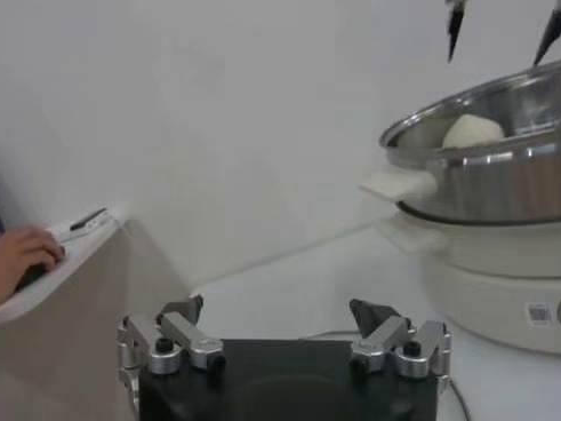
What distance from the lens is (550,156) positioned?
0.29 metres

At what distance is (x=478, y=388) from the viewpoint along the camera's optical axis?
0.36 metres

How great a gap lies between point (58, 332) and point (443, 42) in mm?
986

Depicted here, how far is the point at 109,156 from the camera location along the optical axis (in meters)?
0.71

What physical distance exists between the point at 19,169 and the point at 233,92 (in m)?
0.46

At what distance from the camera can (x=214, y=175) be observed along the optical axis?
729mm

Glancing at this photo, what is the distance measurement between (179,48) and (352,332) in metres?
0.55

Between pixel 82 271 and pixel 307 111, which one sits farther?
pixel 82 271

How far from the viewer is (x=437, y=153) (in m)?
0.34

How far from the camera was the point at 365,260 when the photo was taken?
0.65 metres

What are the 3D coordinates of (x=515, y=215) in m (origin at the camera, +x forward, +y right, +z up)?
(0.320, 0.195, -0.004)

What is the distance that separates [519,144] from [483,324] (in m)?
0.20

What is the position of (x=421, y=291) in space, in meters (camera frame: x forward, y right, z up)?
(0.525, 0.193, -0.111)

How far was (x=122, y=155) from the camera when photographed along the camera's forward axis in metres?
0.71

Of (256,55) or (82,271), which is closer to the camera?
(256,55)

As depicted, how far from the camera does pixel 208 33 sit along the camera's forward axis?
0.65m

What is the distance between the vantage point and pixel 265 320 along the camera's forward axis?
0.59 metres

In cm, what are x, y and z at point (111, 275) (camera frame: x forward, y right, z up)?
(79.0, -36.5, -13.9)

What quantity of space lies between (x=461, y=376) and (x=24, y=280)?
0.54 m

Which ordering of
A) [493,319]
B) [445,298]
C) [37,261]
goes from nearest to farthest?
[493,319] < [445,298] < [37,261]

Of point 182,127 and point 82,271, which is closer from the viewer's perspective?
point 182,127

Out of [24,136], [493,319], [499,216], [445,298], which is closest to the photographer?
[499,216]

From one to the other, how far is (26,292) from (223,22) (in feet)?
1.70
